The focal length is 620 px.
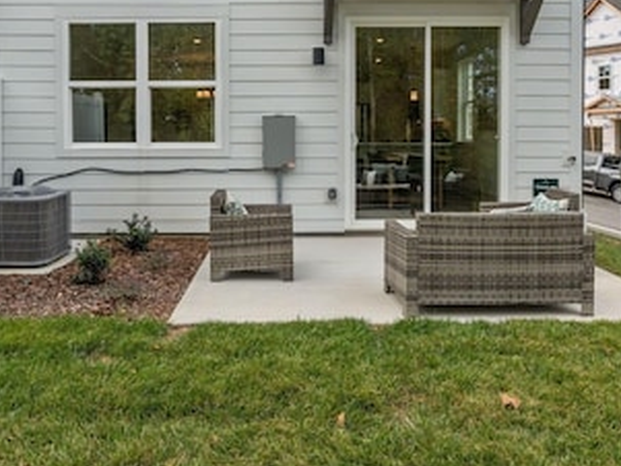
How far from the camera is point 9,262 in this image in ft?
18.2

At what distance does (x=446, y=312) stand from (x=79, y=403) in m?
2.52

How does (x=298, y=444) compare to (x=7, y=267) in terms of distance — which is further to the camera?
(x=7, y=267)

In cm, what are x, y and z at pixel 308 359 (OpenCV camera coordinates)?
(-2, 65, 338)

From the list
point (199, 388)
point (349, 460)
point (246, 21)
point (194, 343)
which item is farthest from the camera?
point (246, 21)

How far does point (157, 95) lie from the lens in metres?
6.85

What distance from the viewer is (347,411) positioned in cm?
285

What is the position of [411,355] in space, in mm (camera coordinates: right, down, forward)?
(540, 644, 3479)

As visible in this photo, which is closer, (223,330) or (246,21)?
(223,330)

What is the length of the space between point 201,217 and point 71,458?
190 inches

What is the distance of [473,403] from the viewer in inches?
116

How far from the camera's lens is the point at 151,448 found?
8.12ft

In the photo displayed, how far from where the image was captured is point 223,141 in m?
6.92

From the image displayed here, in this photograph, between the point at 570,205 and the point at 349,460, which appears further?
the point at 570,205

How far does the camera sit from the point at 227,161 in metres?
6.97

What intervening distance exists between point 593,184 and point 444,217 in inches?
728

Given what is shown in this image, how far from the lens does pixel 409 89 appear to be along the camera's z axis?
6.96m

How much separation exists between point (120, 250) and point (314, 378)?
3736mm

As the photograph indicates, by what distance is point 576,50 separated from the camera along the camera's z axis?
688 centimetres

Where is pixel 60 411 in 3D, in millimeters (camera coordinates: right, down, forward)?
(-1078, 755, 2772)

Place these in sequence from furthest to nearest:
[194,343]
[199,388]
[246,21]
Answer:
[246,21], [194,343], [199,388]

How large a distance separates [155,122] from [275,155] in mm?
1421

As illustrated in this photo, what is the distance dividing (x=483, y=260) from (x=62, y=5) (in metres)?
5.36
